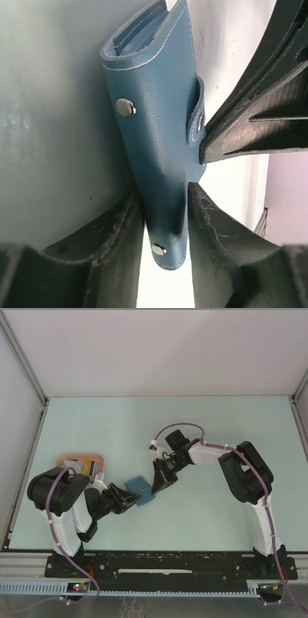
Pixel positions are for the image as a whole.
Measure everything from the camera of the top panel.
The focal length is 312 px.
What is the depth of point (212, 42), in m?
0.242
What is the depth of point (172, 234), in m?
0.137
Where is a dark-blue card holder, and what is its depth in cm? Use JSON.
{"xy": [152, 107], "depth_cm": 9.9}
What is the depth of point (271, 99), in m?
0.185
